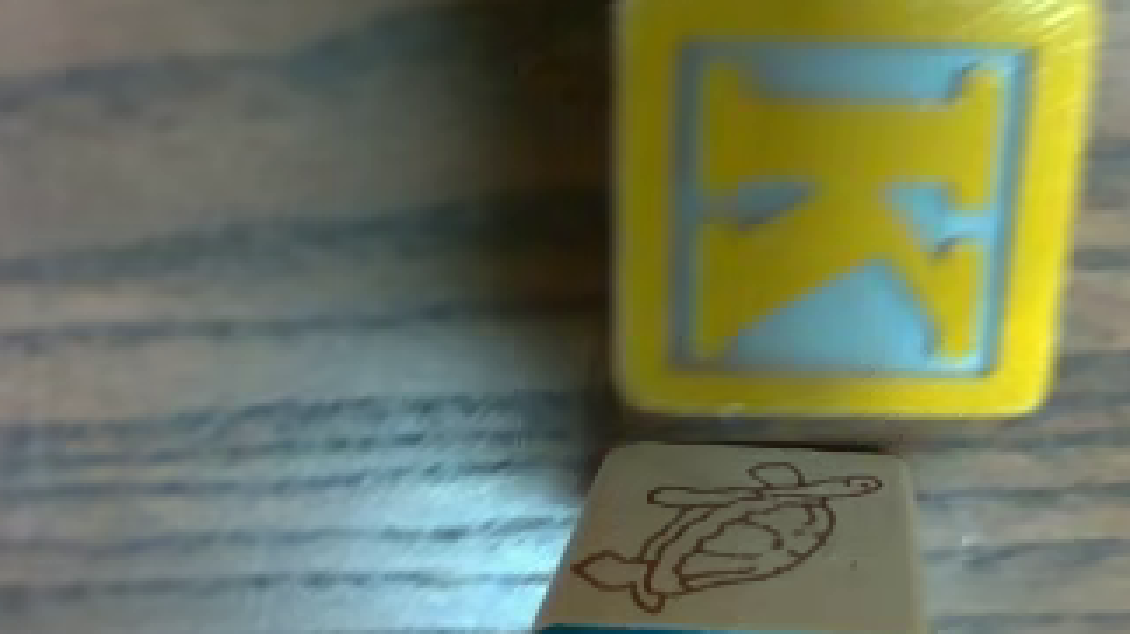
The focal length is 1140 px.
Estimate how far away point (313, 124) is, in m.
0.10
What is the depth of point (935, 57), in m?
0.07
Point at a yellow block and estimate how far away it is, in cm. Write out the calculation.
Pixel: (851, 106)
Opposite edges: (621, 184), (1072, 200)
Span in the image = √((1072 − 621)² + (200 − 184)²) = 451 px
Physical span ≈ 3.0 cm
Distance = focal length × physical span / span in the image = 1140 × 3.0 / 451 = 7.6 cm
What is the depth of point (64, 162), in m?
0.10
